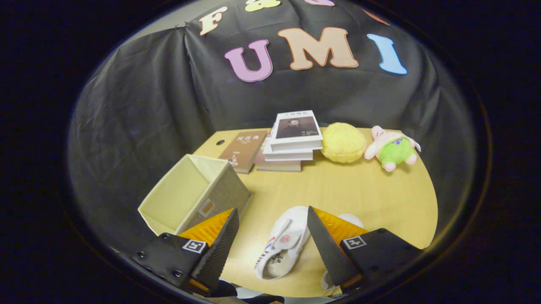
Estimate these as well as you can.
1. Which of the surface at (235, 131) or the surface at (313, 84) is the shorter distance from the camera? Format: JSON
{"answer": "surface at (313, 84)"}
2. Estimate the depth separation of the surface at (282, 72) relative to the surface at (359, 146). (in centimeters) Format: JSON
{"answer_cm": 23}
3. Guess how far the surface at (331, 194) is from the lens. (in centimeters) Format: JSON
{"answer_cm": 36}
